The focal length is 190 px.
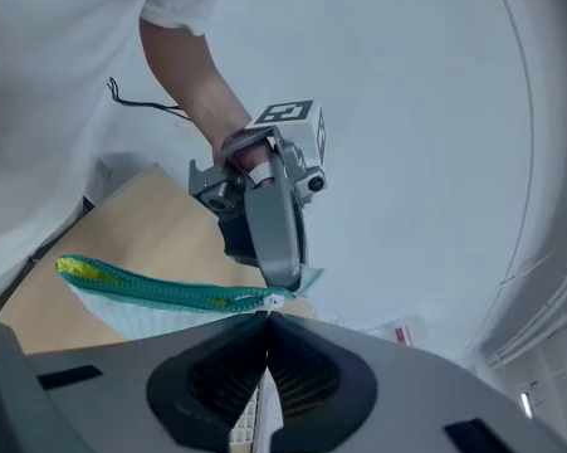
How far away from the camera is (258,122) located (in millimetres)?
170

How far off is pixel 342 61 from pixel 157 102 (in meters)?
0.622

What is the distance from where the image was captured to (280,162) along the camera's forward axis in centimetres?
15.9

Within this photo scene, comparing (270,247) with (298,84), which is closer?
(270,247)

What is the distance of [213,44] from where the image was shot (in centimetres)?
40.6

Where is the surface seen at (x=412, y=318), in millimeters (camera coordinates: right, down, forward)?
(1077, 763, 1347)

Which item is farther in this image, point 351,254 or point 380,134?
point 351,254

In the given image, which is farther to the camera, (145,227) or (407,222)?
(407,222)

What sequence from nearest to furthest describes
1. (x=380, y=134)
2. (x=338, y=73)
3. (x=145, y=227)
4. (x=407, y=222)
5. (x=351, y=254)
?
(x=145, y=227)
(x=338, y=73)
(x=380, y=134)
(x=407, y=222)
(x=351, y=254)

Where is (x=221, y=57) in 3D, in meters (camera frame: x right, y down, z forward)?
(-0.175, -0.506, 0.432)

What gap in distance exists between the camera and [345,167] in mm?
649

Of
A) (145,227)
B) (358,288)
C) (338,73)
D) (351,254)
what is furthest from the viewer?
(358,288)

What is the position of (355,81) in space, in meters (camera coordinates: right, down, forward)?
(0.224, -0.433, 0.473)

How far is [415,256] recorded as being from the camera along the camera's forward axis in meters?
0.923

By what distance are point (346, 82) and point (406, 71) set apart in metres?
0.206

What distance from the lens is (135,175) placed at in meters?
0.675

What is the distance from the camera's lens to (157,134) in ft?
1.887

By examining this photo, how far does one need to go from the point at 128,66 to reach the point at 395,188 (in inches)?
43.06

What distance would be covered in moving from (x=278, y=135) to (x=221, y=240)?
517mm

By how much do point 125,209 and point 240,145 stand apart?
0.398m

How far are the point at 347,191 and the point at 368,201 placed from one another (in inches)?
4.15

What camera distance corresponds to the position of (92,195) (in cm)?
73.2

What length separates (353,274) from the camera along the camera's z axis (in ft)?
3.336
